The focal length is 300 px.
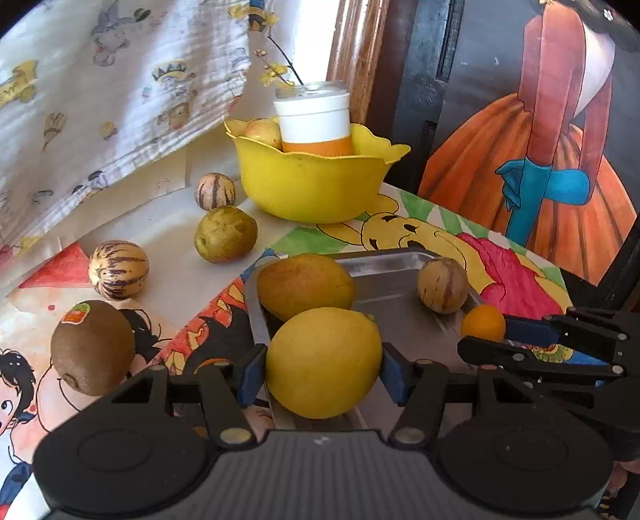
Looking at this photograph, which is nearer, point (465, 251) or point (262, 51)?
point (262, 51)

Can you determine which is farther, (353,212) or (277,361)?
(353,212)

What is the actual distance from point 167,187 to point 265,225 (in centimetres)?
12.9

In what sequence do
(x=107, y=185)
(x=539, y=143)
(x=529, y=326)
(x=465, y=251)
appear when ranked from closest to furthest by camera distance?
(x=529, y=326) → (x=107, y=185) → (x=465, y=251) → (x=539, y=143)

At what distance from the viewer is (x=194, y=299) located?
0.734ft

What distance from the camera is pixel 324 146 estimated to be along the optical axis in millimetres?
289

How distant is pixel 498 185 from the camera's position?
568 mm

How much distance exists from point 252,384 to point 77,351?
0.108 meters

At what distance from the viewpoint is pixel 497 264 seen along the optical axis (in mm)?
347

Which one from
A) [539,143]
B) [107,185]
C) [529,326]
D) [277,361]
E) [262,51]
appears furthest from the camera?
[539,143]

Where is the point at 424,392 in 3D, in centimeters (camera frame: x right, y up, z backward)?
(3.1, -3.5, -8.1)

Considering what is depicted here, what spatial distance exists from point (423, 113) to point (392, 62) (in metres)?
0.135

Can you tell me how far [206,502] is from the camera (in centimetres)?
3.7

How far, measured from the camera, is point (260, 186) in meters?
0.303

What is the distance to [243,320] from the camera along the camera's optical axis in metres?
0.216

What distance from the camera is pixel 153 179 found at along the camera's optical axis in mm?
277

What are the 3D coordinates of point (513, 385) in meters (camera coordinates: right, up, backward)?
(0.061, -0.034, -0.076)

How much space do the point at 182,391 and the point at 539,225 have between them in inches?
30.02

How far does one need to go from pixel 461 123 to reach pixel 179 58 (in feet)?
1.841

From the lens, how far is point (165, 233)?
0.288 m

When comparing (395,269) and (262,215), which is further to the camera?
(262,215)

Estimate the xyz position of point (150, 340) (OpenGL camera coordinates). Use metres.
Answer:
(-0.123, -0.045, -0.184)

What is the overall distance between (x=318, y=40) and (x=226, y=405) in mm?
503
